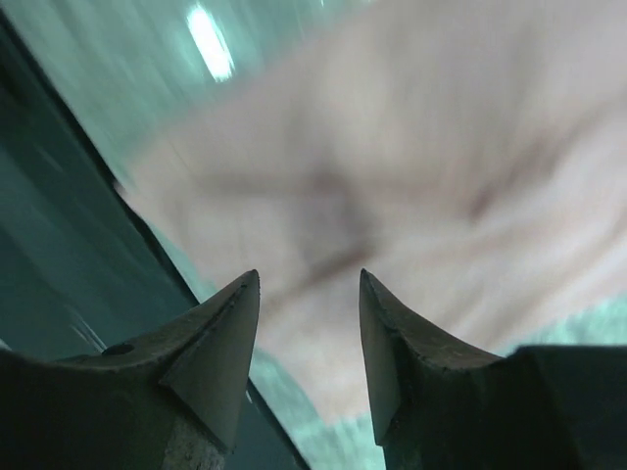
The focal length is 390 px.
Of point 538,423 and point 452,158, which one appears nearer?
point 538,423

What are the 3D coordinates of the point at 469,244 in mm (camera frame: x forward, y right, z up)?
(219, 85, -6)

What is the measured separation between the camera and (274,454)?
29.7cm

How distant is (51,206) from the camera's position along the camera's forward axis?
19.9cm

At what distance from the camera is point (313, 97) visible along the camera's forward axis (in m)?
0.181

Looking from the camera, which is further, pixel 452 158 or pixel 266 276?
pixel 266 276

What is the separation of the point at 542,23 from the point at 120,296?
258 millimetres

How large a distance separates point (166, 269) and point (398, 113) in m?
0.153

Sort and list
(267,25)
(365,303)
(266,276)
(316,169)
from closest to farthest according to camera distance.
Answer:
(365,303) → (267,25) → (316,169) → (266,276)

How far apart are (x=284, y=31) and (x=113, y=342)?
205mm

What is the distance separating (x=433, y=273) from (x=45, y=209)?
0.707 ft

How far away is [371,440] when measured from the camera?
11.58 inches

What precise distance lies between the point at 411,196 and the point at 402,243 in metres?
0.028

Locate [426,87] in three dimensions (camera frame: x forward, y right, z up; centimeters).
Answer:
(18.0, 5.0, 6.8)

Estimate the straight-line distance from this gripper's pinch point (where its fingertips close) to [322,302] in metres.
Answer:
0.089

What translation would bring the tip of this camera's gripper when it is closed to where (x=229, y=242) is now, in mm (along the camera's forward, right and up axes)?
(65, -46, 13)

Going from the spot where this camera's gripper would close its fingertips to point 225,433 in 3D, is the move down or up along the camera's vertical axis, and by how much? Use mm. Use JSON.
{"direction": "down", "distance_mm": 34}

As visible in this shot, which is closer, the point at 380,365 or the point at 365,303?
the point at 380,365

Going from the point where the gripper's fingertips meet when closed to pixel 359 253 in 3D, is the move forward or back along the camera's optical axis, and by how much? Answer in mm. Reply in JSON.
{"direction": "forward", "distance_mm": 70}

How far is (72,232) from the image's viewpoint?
0.676 ft

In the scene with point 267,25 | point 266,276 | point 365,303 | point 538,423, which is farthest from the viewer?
point 266,276

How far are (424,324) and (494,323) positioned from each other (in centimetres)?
17.7

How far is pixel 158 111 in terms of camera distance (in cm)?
18.2

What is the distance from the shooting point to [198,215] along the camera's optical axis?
0.207 meters

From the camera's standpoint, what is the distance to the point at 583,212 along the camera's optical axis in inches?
8.33

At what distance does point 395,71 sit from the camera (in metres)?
0.177

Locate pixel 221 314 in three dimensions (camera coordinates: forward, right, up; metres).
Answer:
(0.100, -0.026, -0.021)
